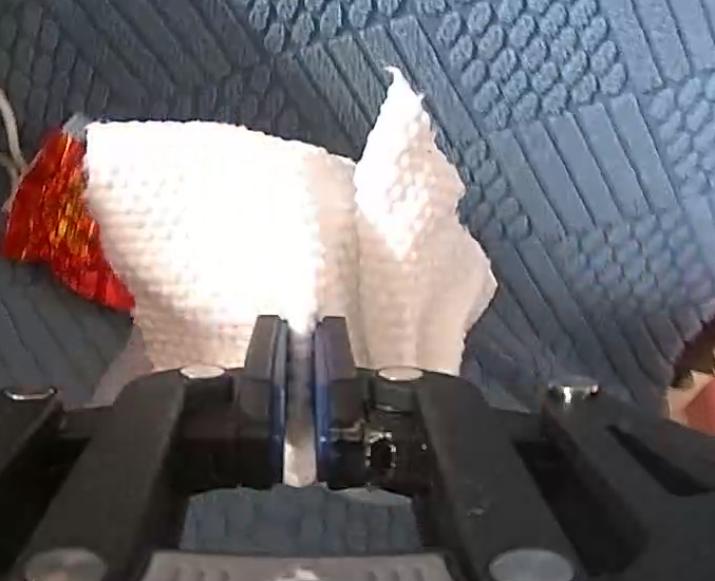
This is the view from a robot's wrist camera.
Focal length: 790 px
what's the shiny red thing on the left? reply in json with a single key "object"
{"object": "crinkly foil wrapper"}
how far behind the tissue at pixel (x=262, y=219), depth-wise, is pixel (x=647, y=169) (inches)? Format: JSON
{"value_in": 5.6}
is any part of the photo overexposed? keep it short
yes, the white sheet in the middle
Estimate depth: pixel (x=123, y=240). I need it in inches. Format: JSON
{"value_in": 7.1}
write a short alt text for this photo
gripper holding a white paper towel over blue textured fabric
